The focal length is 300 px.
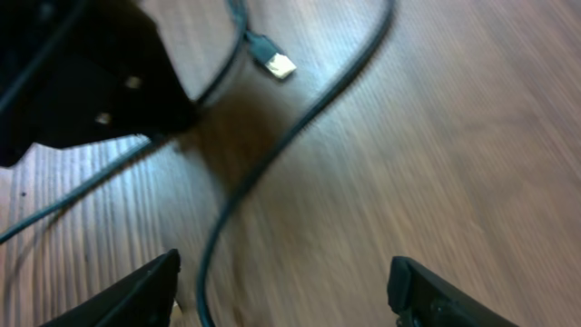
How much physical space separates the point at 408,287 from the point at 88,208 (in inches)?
7.73

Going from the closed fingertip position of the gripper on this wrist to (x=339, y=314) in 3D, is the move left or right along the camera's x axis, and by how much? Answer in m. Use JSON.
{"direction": "right", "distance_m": 0.026}

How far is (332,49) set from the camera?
0.602 ft

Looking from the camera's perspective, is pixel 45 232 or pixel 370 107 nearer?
pixel 370 107

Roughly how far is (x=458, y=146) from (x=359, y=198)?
0.06 meters

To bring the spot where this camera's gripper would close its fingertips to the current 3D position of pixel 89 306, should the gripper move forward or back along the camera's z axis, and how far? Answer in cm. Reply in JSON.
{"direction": "back", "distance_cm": 3.4}

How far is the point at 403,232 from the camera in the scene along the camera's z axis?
15.3cm

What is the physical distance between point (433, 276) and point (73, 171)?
222 mm

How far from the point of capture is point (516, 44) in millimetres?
164

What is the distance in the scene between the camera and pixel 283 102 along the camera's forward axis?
181 millimetres

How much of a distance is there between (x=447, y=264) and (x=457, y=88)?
0.10 meters

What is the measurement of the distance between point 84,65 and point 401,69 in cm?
15.6

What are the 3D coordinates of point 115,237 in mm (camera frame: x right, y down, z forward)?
(-107, 47, 182)

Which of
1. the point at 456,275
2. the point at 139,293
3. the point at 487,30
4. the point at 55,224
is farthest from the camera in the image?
the point at 55,224

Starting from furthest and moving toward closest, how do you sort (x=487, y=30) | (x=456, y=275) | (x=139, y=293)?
(x=487, y=30) → (x=456, y=275) → (x=139, y=293)

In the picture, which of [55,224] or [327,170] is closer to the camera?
[327,170]

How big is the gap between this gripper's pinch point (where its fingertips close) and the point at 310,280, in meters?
0.07

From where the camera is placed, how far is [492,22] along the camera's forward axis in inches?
6.68

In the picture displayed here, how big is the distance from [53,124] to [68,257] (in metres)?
0.12

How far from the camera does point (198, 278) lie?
0.17 metres

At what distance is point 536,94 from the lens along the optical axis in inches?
6.17

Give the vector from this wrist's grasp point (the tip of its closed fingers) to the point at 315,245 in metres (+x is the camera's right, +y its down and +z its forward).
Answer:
(0.015, 0.010, 0.065)

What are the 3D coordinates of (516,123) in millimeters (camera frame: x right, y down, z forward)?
(122, -21, 155)

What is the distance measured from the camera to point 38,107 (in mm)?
95

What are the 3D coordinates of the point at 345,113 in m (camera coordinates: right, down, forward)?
(0.034, -0.029, 0.173)

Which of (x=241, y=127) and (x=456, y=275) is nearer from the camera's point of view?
(x=456, y=275)

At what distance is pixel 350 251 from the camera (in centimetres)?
15.6
